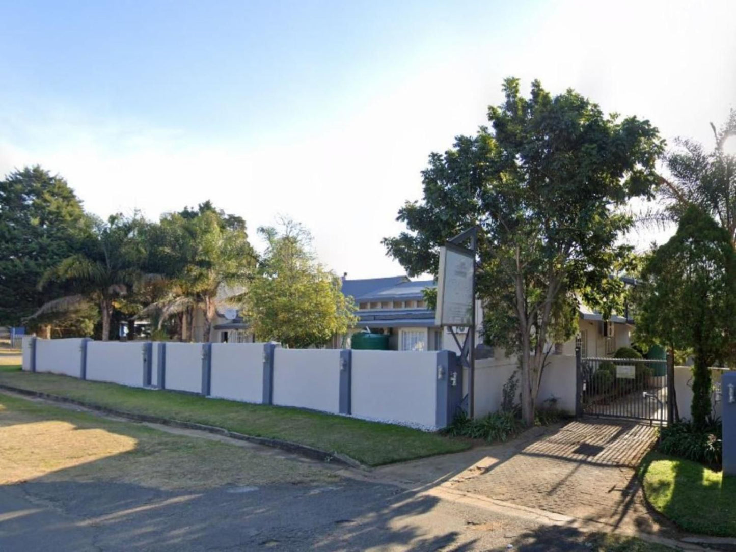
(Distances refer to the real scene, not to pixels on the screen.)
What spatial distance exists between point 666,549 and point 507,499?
221 centimetres

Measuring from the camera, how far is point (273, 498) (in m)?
7.91

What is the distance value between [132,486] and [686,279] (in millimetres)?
9449

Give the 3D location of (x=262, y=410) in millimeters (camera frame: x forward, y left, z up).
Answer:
(15336, 2668, -3380)

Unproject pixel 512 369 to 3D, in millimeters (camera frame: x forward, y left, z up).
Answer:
(14789, -3501, -2282)

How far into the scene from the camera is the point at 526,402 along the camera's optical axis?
13.4 meters

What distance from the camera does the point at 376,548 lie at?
603 centimetres

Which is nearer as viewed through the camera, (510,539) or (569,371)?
(510,539)

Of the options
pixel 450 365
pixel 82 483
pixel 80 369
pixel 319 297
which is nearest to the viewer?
pixel 82 483

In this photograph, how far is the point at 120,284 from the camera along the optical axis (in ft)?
94.0

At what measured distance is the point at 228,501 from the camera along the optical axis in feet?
25.3

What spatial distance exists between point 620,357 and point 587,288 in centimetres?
825

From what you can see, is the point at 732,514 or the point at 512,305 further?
the point at 512,305

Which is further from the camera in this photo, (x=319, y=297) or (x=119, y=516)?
(x=319, y=297)

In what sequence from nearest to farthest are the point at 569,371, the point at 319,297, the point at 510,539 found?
the point at 510,539 → the point at 569,371 → the point at 319,297

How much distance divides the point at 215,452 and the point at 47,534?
15.7 ft

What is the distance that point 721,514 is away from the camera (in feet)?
23.1

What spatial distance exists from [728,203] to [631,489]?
5.95 m

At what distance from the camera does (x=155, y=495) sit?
7930 mm

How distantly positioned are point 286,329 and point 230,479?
33.5 feet

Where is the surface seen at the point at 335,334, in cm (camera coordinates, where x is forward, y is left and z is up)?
(2461, 130, -238)

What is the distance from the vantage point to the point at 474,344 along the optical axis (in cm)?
1269

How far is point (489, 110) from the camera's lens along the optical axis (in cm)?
1313
